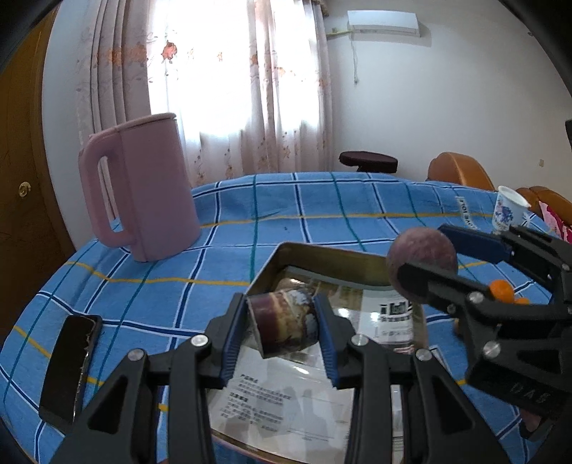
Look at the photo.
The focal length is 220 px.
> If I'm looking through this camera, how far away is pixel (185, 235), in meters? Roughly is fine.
0.32 m.
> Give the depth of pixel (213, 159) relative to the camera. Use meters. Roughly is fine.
1.10 m.
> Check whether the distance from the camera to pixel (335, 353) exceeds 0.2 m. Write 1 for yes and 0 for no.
0
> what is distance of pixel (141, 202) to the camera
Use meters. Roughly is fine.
0.26 m.
